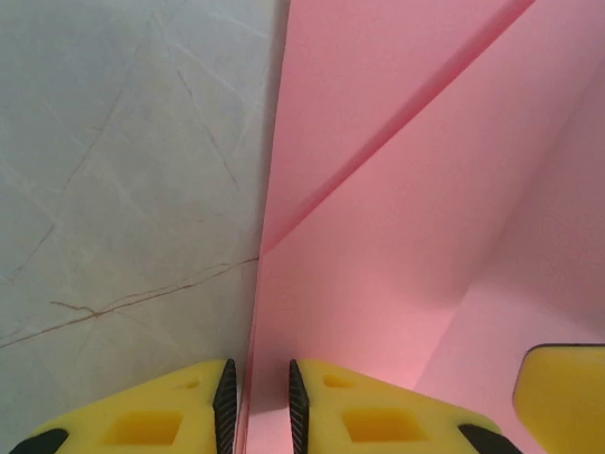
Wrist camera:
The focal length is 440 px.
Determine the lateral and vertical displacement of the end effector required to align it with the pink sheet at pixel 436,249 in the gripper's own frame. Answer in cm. right: 3.9 cm, up: 2.2 cm
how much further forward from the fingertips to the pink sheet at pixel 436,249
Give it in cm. 1.7 cm
